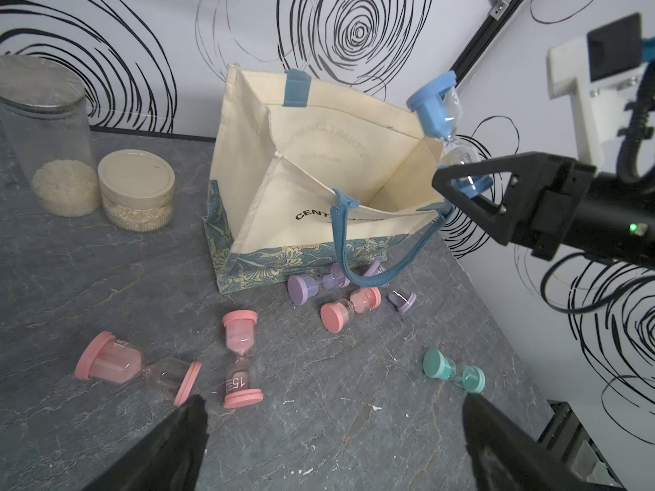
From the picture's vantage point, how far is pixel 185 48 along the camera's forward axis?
0.45 meters

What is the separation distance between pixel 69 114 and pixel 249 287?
0.26 meters

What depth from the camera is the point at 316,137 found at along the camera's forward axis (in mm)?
416

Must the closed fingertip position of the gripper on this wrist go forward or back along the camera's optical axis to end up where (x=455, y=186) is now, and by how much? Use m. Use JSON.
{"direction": "forward", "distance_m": 0.152}

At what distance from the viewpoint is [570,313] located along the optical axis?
570 mm

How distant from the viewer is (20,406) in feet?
0.83

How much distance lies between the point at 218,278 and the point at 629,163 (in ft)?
1.39

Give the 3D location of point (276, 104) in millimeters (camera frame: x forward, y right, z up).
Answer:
(329, -60, 157)

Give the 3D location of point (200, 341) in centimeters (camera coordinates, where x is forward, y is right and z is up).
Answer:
(34.6, -15.8, -11.3)

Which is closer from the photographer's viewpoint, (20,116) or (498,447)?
(498,447)

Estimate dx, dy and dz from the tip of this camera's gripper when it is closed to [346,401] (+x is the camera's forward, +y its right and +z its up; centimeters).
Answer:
(29.0, 2.4, -15.5)

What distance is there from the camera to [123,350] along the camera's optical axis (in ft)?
0.94

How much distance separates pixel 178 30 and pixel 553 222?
54.0cm

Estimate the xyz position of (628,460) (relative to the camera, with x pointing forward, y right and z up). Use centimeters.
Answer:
(52.3, 59.5, -39.7)

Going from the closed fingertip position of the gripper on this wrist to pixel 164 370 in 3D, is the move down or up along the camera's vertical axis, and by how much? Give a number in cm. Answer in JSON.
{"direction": "down", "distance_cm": 7.1}

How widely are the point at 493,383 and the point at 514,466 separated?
22.76 inches

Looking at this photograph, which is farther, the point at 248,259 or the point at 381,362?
the point at 381,362

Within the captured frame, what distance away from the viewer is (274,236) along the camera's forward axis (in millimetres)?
348

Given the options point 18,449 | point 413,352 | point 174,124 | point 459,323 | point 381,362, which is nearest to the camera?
point 18,449

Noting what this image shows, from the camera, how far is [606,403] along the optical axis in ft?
1.76

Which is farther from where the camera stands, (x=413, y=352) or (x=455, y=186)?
(x=413, y=352)

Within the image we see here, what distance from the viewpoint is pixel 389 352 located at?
0.46 meters

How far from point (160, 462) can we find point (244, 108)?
0.29 meters

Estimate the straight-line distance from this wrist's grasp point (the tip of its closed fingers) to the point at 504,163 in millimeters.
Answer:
205

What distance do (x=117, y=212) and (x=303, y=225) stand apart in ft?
0.76

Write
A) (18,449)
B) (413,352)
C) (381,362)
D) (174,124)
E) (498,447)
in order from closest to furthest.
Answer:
(498,447) → (18,449) → (381,362) → (413,352) → (174,124)

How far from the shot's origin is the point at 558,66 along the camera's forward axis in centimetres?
19.2
